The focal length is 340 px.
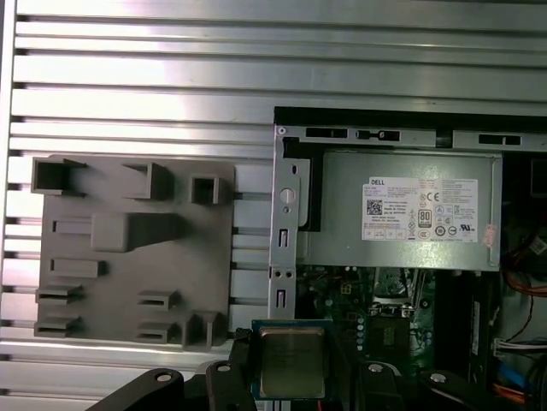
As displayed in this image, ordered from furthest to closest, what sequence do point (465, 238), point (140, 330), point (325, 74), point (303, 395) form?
point (325, 74), point (140, 330), point (465, 238), point (303, 395)

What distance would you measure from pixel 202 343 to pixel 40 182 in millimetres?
238

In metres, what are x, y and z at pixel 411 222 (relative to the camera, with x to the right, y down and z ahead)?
(0.092, 0.008, 0.226)

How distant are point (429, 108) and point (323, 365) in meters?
0.339

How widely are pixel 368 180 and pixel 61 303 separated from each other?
343mm

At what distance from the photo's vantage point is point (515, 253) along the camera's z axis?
1.056ft

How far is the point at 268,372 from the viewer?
0.150m

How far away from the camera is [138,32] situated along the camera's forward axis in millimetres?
394

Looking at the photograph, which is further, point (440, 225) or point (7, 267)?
point (7, 267)

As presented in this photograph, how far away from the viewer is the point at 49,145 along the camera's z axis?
15.52 inches

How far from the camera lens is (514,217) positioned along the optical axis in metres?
0.360

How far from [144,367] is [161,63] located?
1.155 ft

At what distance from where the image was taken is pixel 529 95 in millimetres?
384

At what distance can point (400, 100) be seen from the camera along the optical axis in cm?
38.7

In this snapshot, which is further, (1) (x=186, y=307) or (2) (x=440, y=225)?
(1) (x=186, y=307)

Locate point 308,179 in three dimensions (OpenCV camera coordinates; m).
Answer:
(0.022, -0.019, 0.215)

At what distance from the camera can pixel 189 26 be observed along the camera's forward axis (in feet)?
1.289

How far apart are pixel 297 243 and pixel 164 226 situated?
6.93 inches

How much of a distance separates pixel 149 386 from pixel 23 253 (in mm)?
394

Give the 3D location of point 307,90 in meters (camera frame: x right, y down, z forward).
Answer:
(0.039, -0.137, 0.389)

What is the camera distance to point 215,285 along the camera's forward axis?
38.1 cm

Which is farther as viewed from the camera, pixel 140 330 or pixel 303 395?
pixel 140 330

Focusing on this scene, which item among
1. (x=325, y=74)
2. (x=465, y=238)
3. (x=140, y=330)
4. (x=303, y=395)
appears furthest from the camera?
(x=325, y=74)
